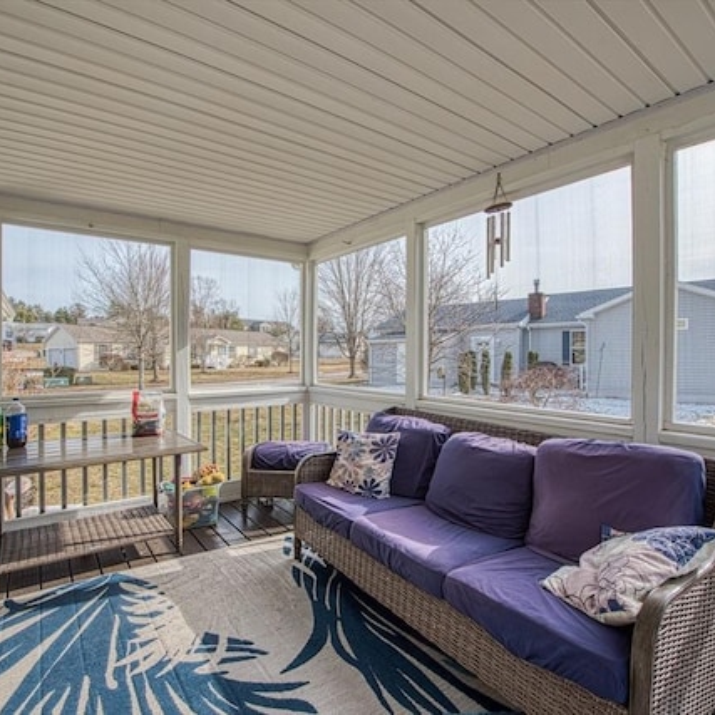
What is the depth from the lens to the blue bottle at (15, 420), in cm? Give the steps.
Edges: (14, 397), (18, 448)
Real size parallel to the image plane ~ 34.8 cm
Size in the image = sqrt((18 - 14)**2 + (448 - 397)**2) = 51 px
Focal length ~ 480 px
Distance = focal length * real size / size in the image = 480 * 34.8 / 51 = 327.5 cm
